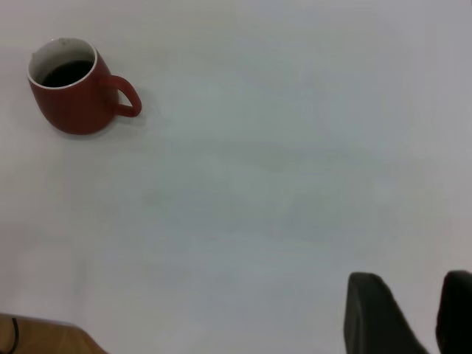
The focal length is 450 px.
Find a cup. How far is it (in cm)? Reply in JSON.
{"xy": [74, 102], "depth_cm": 52.0}
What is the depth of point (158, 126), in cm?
58.3
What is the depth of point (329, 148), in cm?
56.9
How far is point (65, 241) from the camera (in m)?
0.504
